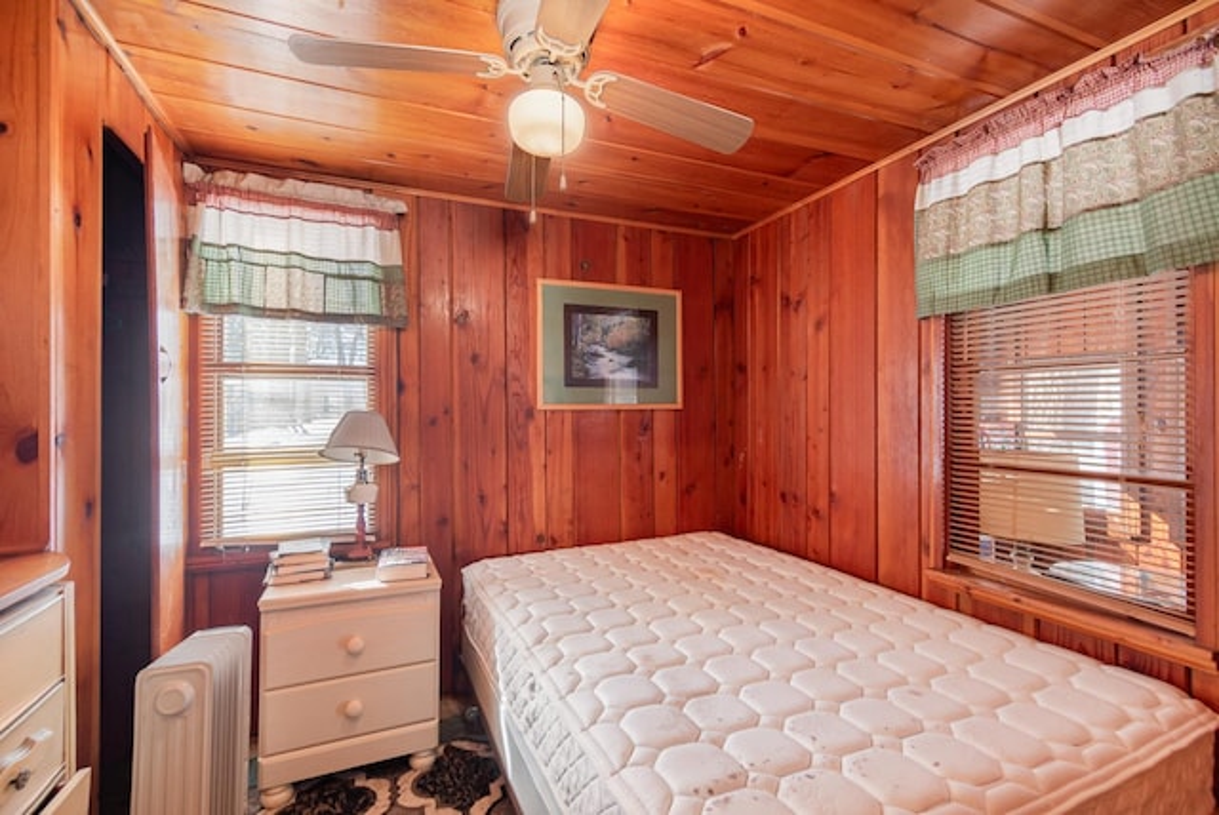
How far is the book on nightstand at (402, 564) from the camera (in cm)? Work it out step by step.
Edge pixels: (376, 566), (428, 561)
Physical size ≈ 19.3 cm
Size in the image = sqrt((428 - 376)^2 + (566 - 561)^2) = 52 px
Focal length ≈ 560 px
Distance from the camera = focal length * physical size / size in the image = 560 * 19.3 / 52 = 207.8 cm
